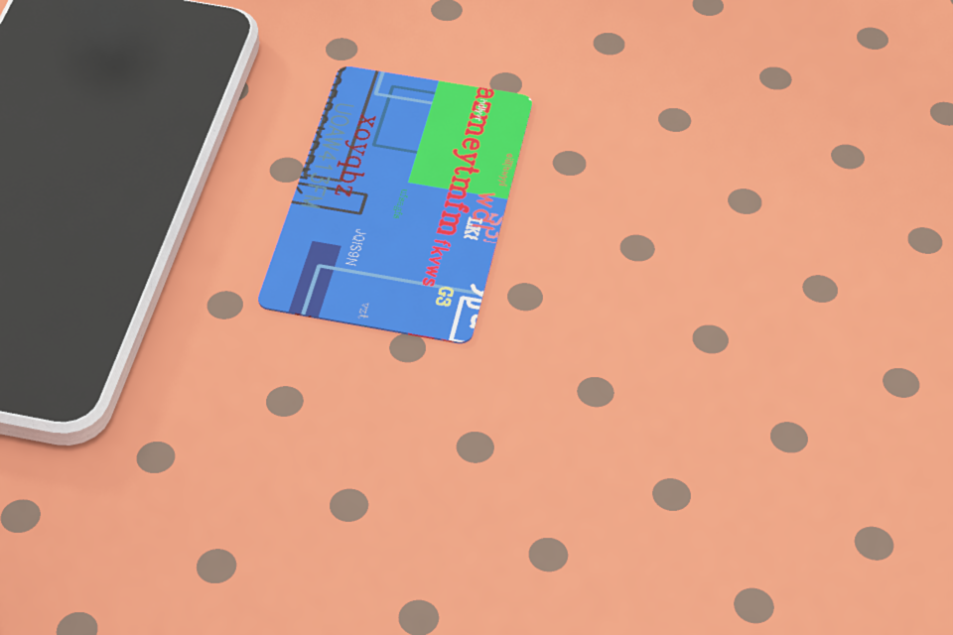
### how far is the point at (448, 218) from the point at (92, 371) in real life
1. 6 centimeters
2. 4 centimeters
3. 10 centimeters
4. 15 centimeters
3

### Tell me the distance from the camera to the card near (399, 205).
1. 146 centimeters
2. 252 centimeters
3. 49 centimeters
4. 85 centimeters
3

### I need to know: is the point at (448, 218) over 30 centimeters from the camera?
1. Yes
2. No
1

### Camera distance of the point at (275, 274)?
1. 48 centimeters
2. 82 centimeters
1

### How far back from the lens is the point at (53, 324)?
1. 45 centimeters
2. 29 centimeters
1

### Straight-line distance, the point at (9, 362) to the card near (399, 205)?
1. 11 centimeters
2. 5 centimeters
1

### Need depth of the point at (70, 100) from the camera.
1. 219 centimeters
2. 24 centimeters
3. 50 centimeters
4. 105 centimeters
3

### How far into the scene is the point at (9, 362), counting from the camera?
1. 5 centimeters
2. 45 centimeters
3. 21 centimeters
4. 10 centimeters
2

